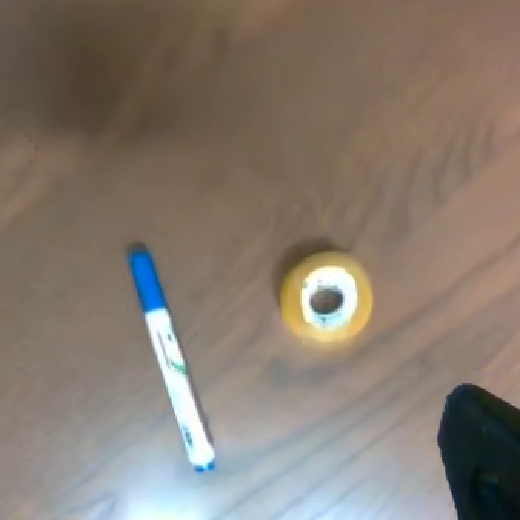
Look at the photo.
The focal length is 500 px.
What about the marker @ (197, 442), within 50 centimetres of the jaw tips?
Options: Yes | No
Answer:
Yes
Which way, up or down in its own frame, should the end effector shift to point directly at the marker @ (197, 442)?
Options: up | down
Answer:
down
